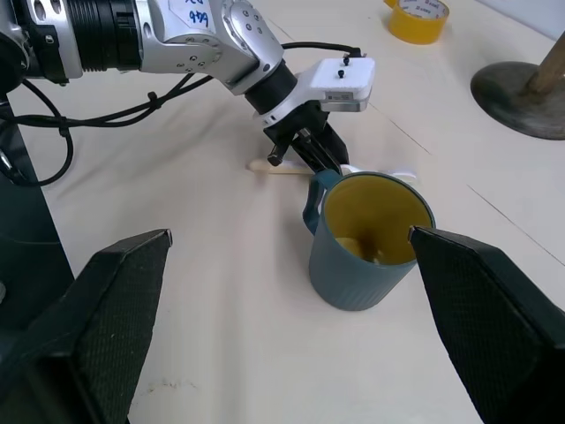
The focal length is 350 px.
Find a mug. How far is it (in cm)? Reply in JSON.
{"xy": [359, 265], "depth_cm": 22.8}
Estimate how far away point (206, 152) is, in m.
0.395
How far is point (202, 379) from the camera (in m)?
0.262
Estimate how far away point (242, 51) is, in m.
0.274
